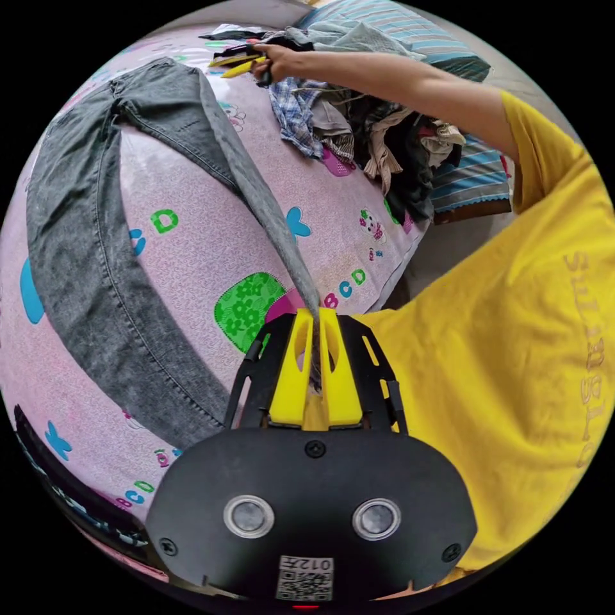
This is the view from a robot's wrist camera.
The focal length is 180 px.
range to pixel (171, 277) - 7.9 inches
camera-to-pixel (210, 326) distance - 9.3 inches
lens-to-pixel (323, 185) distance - 14.9 inches
